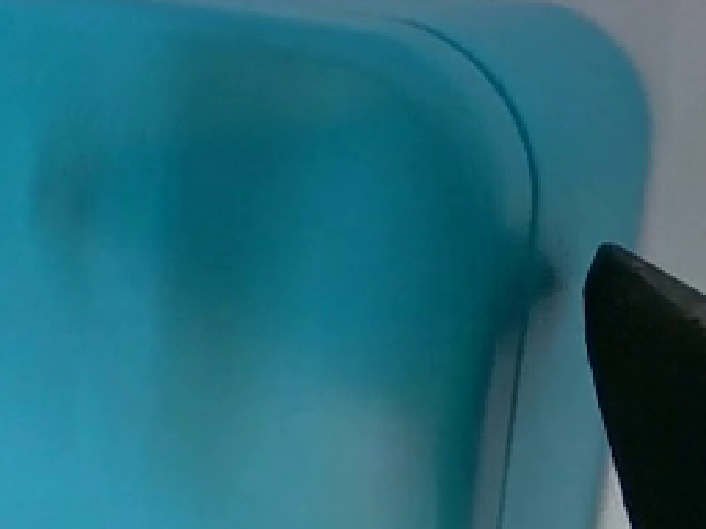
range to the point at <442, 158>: 13.0 cm
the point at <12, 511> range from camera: 18.1 cm
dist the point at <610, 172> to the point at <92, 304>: 8.3 cm
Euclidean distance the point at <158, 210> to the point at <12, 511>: 6.4 cm
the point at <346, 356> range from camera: 14.1 cm
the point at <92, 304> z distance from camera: 16.1 cm
